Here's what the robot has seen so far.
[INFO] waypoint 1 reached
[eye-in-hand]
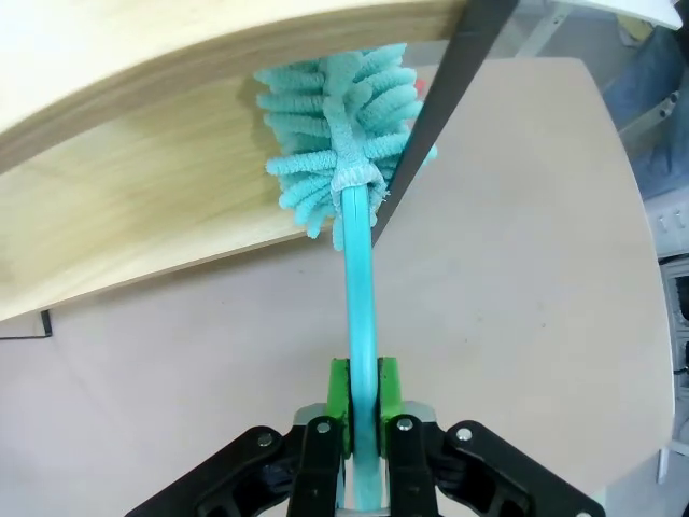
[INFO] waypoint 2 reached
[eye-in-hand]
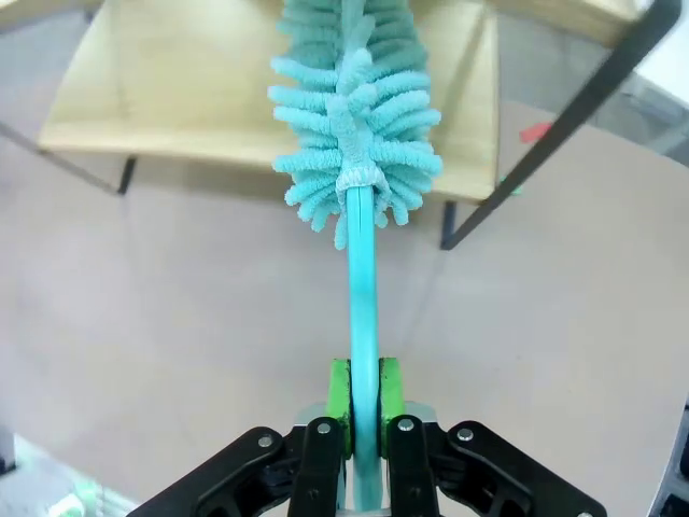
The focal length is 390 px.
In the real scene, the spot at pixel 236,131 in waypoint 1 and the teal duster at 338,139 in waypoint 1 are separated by 15 centimetres, point to point.
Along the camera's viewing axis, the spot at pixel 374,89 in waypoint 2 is 13 centimetres out.
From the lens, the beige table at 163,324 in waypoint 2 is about 44 centimetres away.
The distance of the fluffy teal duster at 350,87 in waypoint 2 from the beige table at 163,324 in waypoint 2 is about 40 centimetres.
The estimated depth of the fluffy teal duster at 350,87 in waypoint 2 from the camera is 13 centimetres.
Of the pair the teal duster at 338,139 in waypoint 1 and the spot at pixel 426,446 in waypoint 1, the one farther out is the teal duster at 338,139 in waypoint 1.
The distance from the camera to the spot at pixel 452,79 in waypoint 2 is 26 centimetres.
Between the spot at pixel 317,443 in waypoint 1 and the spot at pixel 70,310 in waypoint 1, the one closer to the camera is the spot at pixel 317,443 in waypoint 1.
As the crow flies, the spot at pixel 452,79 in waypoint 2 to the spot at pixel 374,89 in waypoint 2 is 17 centimetres.
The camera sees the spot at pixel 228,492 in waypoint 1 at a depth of 9 centimetres.
